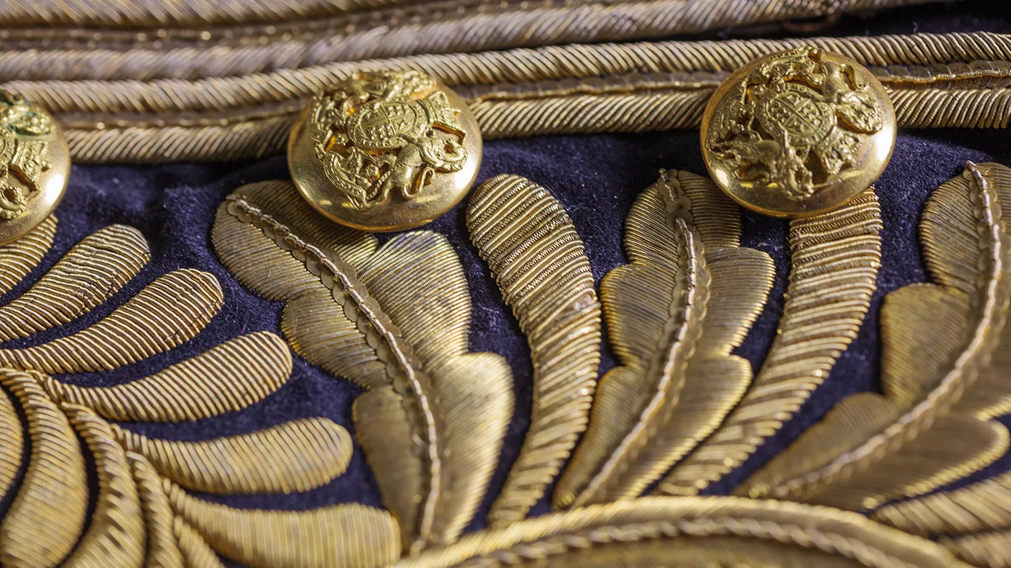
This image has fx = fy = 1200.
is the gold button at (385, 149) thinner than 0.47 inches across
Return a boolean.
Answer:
False
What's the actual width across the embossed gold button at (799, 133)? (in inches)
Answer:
0.9 inches.
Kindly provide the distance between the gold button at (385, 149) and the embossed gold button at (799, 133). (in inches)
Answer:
1.9 inches.
